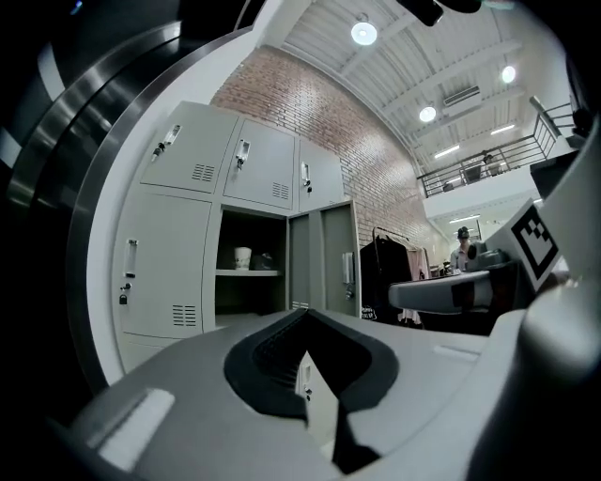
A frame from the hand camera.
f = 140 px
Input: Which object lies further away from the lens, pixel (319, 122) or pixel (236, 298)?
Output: pixel (319, 122)
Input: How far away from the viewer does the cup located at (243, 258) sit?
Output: about 0.51 m
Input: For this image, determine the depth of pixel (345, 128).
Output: about 1.81 m
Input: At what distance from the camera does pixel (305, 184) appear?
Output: about 0.62 m
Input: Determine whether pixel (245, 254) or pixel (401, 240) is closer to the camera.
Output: pixel (245, 254)
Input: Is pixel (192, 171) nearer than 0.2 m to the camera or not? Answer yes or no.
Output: no
